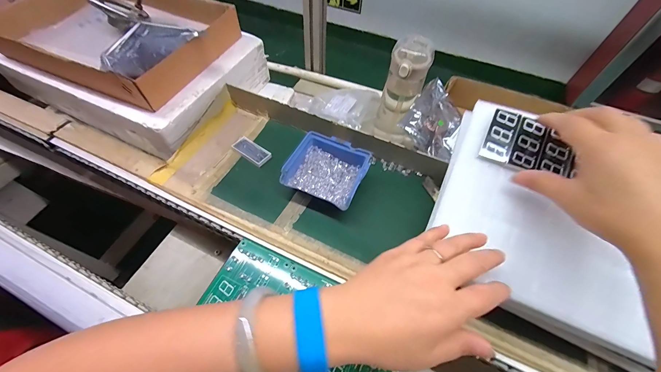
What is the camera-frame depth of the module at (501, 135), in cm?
31.1
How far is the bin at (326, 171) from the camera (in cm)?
39.8
